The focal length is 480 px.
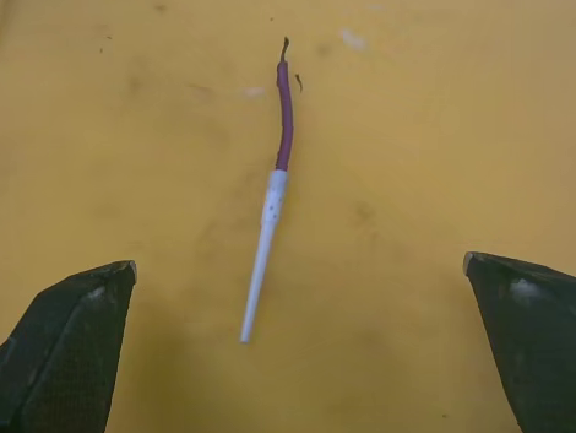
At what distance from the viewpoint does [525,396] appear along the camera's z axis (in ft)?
0.28

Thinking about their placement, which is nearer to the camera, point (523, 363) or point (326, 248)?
point (523, 363)

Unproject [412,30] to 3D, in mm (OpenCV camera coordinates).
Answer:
(42, -63, 166)

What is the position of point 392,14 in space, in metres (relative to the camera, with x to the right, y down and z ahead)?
(0.036, -0.070, 0.168)

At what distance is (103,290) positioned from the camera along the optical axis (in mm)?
83

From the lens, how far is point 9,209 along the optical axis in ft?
0.40

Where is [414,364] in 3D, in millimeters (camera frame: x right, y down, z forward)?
(30, 35, 115)

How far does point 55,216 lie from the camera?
0.12 meters

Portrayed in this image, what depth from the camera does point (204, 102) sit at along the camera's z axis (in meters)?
0.14

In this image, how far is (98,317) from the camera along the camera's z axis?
8.0 centimetres

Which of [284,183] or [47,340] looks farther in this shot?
[284,183]

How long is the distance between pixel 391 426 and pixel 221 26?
127 millimetres

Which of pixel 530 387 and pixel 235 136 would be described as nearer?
pixel 530 387

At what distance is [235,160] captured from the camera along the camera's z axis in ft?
0.44

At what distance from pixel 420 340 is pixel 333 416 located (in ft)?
0.09

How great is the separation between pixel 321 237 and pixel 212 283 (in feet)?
0.10

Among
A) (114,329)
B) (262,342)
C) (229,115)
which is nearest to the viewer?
(114,329)

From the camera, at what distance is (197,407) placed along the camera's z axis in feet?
0.34

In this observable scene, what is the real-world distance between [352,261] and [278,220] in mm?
22

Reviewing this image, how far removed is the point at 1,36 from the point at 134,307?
3.87 inches

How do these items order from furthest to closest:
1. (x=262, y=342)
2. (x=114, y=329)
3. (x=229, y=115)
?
(x=229, y=115)
(x=262, y=342)
(x=114, y=329)

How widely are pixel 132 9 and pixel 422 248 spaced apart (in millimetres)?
118

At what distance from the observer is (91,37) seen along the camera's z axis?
0.487 feet
